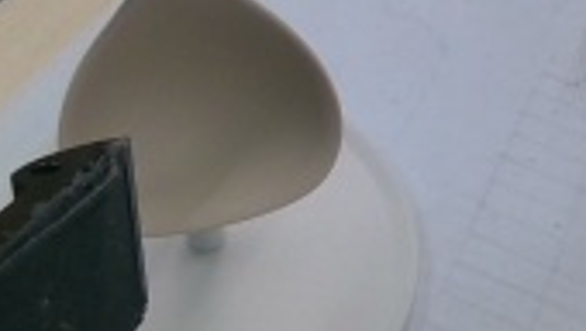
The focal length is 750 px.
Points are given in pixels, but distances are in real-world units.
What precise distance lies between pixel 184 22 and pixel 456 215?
0.715 feet

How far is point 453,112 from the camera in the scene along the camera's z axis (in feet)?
1.450

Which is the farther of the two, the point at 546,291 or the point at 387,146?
the point at 387,146

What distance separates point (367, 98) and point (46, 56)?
7.55 inches

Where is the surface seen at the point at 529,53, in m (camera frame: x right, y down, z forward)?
(0.156, -0.074, 0.476)

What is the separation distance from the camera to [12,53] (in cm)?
47.3

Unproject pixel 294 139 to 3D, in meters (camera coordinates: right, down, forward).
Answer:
(0.001, -0.009, 0.251)

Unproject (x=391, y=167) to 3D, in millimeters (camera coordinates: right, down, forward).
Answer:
(54, 1, 404)

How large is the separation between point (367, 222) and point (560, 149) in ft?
0.438

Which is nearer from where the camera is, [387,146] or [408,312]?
[408,312]

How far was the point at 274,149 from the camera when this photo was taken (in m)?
0.254

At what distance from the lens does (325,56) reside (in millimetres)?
465

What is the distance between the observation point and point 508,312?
0.365 m

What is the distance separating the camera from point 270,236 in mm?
375

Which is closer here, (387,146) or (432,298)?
(432,298)

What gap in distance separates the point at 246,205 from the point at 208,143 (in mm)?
26

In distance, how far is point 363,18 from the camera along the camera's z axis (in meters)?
0.488

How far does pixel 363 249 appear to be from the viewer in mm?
372

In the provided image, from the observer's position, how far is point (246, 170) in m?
0.257

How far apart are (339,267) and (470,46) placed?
19.2cm

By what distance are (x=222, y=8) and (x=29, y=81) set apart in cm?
25.1
